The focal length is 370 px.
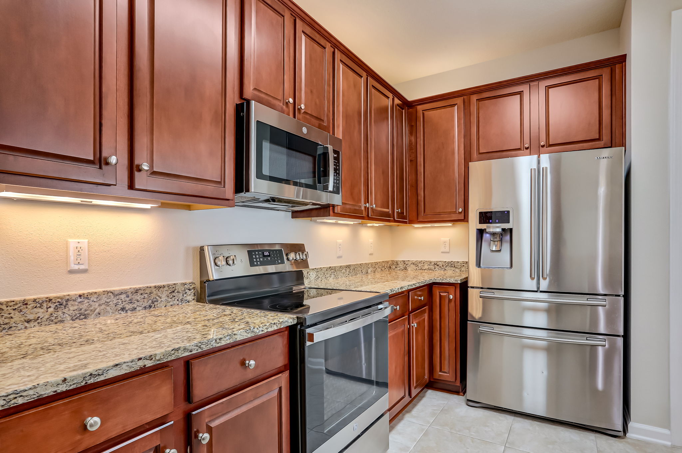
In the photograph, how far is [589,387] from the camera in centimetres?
223

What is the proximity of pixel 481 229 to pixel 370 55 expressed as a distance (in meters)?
1.71

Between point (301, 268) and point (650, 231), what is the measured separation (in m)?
2.05

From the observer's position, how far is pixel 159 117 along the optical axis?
1279mm

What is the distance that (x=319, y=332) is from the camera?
4.77 feet

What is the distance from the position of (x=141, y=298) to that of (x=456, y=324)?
2.08 metres

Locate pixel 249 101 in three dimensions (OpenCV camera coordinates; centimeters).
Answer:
(-39, -54, 160)

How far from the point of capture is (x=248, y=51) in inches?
64.3

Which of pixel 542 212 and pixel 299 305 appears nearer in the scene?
pixel 299 305

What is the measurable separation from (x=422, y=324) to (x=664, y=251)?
4.84 feet

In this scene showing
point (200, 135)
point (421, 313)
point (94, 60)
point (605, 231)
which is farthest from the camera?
point (421, 313)

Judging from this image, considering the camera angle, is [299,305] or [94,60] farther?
[299,305]

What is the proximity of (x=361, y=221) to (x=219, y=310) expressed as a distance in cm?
129

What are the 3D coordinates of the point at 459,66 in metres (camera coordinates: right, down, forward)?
(1.06, -1.43, 3.32)

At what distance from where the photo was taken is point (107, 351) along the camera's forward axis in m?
0.95

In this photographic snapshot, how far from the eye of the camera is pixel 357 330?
174cm

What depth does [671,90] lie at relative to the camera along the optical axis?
2.10 m

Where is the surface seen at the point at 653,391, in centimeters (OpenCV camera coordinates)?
(179, 95, 213)

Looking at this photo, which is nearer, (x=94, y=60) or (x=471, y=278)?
(x=94, y=60)

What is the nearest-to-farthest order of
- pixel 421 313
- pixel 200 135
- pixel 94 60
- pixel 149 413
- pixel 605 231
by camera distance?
pixel 149 413 < pixel 94 60 < pixel 200 135 < pixel 605 231 < pixel 421 313

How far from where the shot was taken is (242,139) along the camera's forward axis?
1591 millimetres

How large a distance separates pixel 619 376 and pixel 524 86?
2006mm

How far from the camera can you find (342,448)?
162 cm
